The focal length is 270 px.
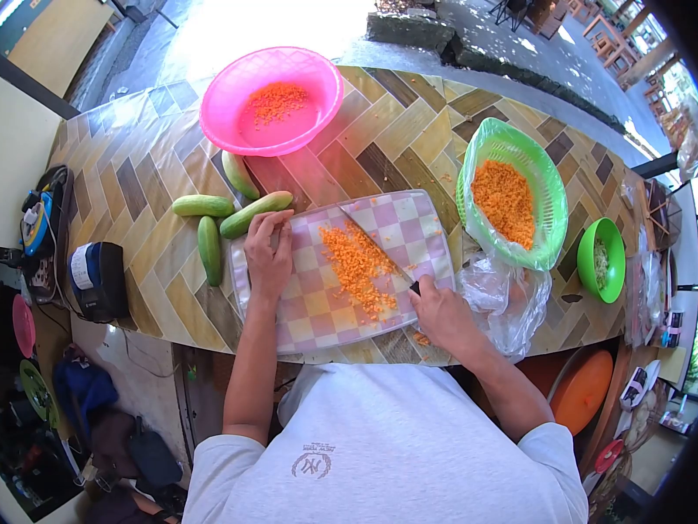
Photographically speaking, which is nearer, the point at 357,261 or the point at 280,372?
the point at 357,261

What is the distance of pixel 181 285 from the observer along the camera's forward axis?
418mm

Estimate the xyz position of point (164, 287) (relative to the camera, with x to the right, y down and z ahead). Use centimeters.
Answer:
(-34.4, 5.0, 41.7)

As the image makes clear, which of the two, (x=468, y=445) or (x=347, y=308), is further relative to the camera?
(x=347, y=308)

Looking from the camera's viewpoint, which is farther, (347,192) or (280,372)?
(280,372)

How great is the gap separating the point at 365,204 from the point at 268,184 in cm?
17.3

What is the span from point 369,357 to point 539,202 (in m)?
0.43

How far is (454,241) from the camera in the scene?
1.514ft

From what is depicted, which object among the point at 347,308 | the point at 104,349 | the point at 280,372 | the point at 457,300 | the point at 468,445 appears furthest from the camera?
the point at 104,349

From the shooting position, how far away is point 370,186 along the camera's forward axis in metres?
0.45

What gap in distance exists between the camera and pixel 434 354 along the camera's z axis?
442mm

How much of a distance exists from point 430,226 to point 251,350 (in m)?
0.34

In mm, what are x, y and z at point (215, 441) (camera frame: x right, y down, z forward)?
(-176, 251, 276)

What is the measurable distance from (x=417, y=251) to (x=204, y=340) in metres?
0.40

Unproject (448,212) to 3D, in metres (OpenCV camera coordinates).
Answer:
(0.183, -0.088, 0.462)

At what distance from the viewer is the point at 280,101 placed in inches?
17.77

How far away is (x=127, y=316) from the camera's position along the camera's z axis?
1.320 feet

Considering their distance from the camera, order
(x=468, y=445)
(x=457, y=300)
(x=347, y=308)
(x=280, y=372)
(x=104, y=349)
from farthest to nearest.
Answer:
(x=104, y=349) → (x=280, y=372) → (x=347, y=308) → (x=457, y=300) → (x=468, y=445)

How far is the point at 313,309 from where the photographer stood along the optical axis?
0.42 metres

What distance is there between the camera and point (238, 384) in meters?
0.35

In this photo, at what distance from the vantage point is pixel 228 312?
16.57 inches

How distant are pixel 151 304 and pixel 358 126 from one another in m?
0.53

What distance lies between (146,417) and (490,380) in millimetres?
927
